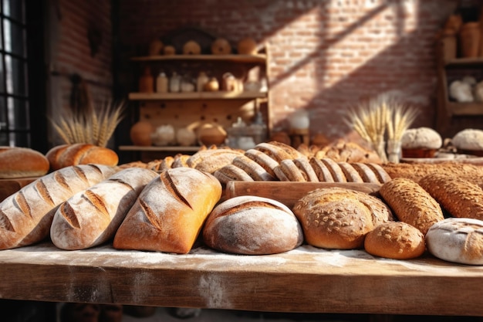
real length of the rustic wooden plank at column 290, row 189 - 1.2ft
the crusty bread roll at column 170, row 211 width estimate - 0.5ft
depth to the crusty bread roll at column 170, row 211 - 4.0ft
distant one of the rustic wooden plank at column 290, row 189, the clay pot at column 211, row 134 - The clay pot
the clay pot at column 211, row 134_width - 0.6ft
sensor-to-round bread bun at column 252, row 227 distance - 3.9ft
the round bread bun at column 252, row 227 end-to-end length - 0.7ft
